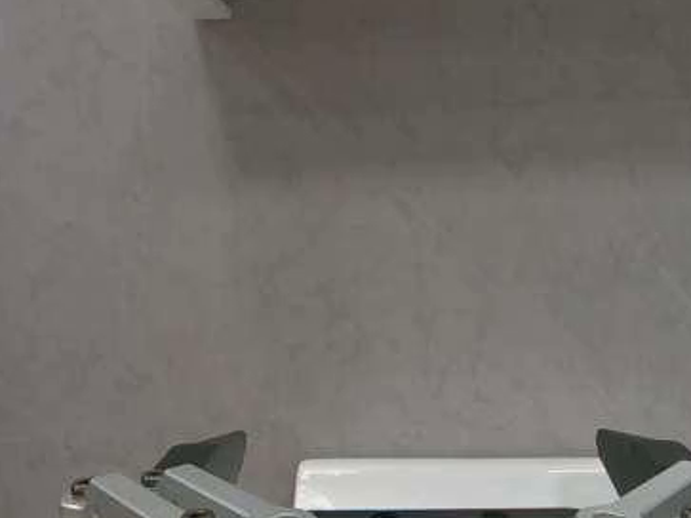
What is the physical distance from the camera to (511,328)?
603 millimetres

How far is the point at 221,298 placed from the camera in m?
0.62

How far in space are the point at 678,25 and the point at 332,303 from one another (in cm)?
34.6

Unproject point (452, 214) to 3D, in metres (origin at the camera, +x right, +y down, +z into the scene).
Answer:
(0.085, -0.036, 0.596)

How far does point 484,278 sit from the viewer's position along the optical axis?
0.60 m

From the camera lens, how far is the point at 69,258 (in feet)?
2.07

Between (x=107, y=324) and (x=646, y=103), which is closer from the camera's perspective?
(x=646, y=103)

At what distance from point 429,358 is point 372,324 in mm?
55

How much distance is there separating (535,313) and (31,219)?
1.382 feet

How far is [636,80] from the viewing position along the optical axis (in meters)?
0.57

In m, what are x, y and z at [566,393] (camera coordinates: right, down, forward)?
(0.182, 0.111, 0.606)

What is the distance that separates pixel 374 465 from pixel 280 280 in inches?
6.74

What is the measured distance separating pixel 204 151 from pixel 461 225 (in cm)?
21.4

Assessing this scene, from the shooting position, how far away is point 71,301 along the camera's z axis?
0.64 m

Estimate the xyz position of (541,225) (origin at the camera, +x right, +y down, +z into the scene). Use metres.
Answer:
(0.156, -0.027, 0.591)

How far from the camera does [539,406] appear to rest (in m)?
0.61

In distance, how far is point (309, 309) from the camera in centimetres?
61.7

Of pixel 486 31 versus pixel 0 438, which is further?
pixel 0 438

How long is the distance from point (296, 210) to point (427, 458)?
0.23 m

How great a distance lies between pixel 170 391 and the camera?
638 millimetres
